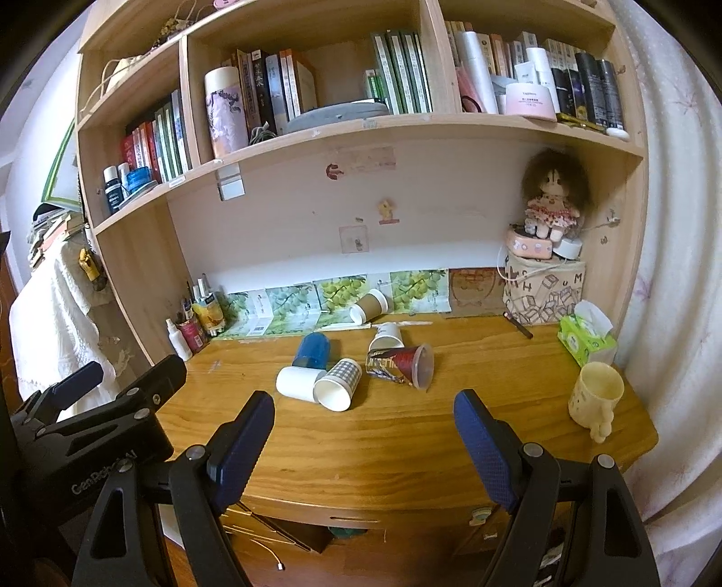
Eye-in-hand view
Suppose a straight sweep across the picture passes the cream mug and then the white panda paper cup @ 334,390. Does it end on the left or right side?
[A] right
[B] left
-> [B]
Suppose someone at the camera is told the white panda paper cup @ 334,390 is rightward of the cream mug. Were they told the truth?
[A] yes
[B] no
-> [B]
